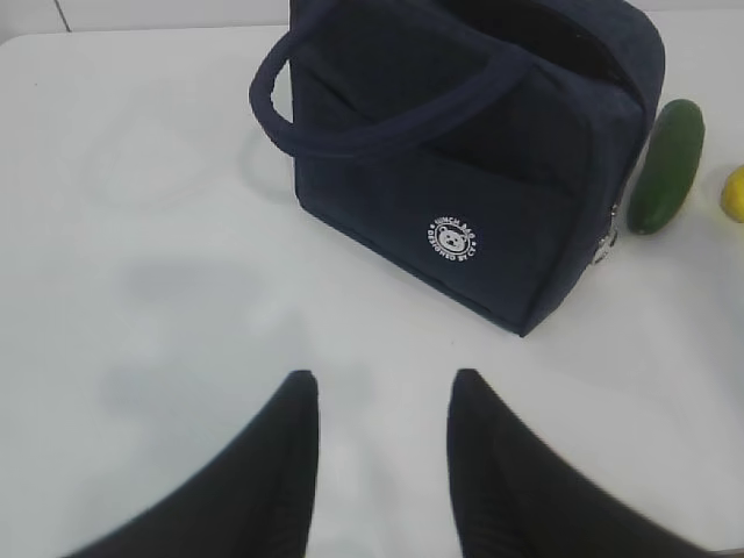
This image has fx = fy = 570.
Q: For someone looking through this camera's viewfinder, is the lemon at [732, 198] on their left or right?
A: right
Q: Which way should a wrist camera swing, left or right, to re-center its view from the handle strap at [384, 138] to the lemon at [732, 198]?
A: right
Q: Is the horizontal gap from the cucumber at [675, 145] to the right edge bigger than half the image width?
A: no
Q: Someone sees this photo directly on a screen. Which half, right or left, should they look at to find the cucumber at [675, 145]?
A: right
